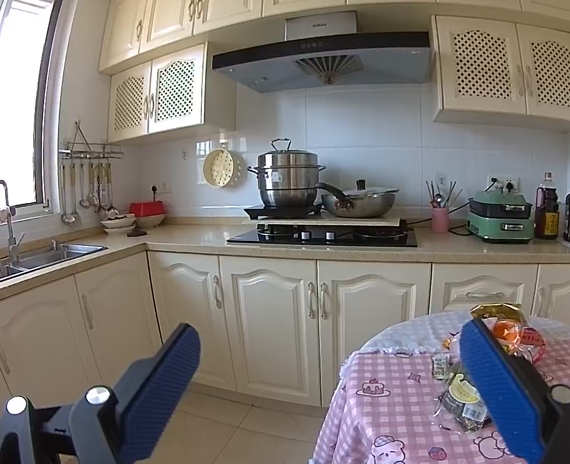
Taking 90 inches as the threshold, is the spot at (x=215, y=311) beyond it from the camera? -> No.
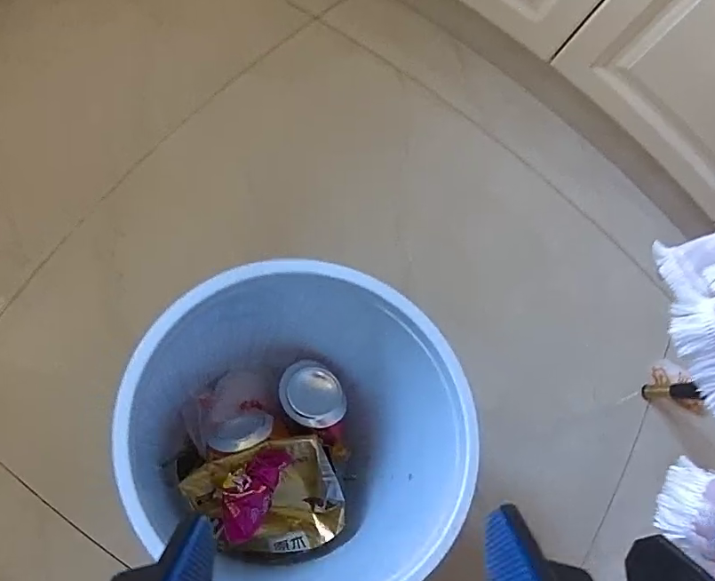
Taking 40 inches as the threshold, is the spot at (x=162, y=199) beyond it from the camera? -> No.
